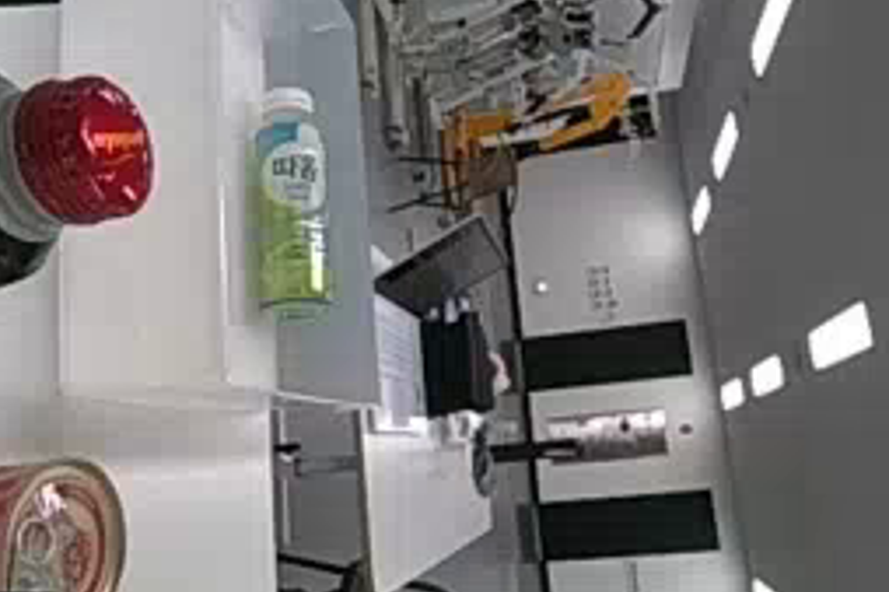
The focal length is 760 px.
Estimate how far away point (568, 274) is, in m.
6.891
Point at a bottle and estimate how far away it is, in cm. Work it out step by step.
Pixel: (288, 201)
Edges: (255, 204), (325, 201)
Size in pixels = sqrt((325 - 255)^2 + (204 - 201)^2) = 70 px
Actual size: about 5.4 cm
Depth = focal length * actual size / size in pixels = 760 * 5.4 / 70 = 58.6 cm
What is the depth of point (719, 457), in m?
6.994
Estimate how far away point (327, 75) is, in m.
0.655
